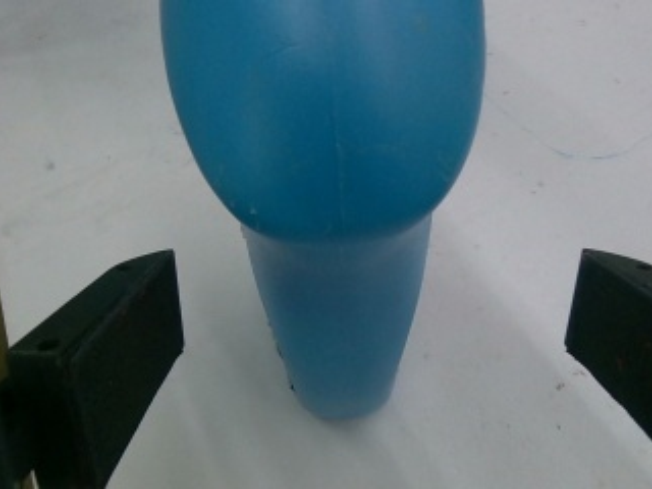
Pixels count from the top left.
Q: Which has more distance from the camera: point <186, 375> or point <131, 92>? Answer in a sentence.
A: I'd go with point <131, 92>.
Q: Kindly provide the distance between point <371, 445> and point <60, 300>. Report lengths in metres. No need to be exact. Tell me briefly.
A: Around 0.17m, point to point.
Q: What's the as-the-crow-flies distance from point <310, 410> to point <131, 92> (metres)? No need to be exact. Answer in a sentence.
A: I get 0.25m.
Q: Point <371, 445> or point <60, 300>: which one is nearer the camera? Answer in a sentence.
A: The nearer one is point <371, 445>.
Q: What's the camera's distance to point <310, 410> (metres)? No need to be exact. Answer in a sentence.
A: I'd estimate 0.18m.
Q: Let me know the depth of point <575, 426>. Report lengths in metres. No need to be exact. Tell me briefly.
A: Depth: 0.18m.
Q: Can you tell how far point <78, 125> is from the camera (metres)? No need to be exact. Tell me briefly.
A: 0.29m, roughly.
